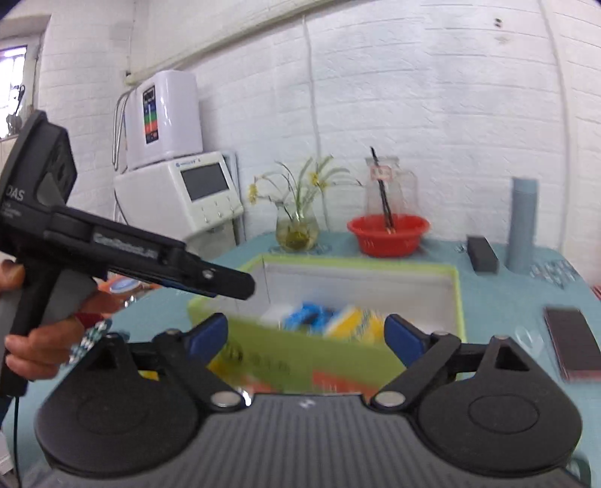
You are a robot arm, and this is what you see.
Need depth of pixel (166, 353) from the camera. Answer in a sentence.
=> The depth is 72mm.
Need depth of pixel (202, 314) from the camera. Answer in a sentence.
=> The depth is 278mm.
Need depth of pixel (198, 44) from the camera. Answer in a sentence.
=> The depth is 718mm.
